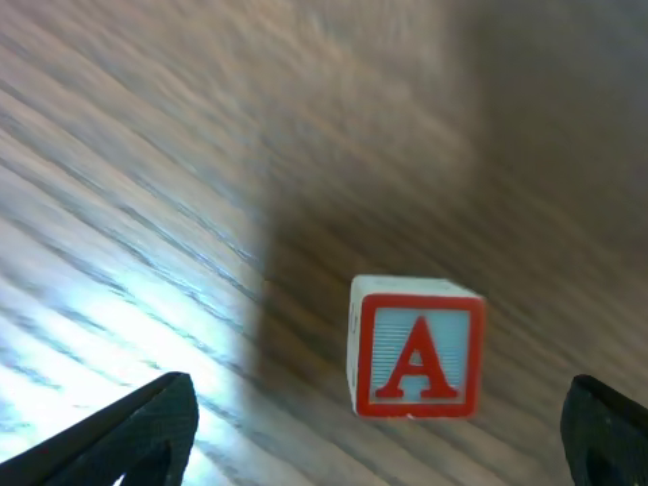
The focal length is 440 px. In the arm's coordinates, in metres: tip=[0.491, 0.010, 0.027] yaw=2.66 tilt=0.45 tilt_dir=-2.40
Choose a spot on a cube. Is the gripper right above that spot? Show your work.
Cube: pixel (416, 365)
Where the gripper would land: (368, 390)
Error right in the image ≈ 0.012 m
Error up in the image ≈ 0.006 m
Image right, in the arm's axes = (cos(yaw), sin(yaw)) = (cos(2.66), sin(2.66)) = (-0.886, 0.463)
Image up, in the arm's axes = (-sin(yaw), cos(yaw)) = (-0.463, -0.886)
Move = error right * image right + error up * image up = 0.012 * (-0.886, 0.463) + 0.006 * (-0.463, -0.886) = (-0.013, 0.000) m
Target = tip + move = (0.491, 0.010) + (-0.013, 0.000) = (0.478, 0.010) m
Length of the move = sqrt((-0.013)^2 + 0.000^2) = 0.013 m
Lined up (within 0.02 m)? 0.013 < 0.02, so yes
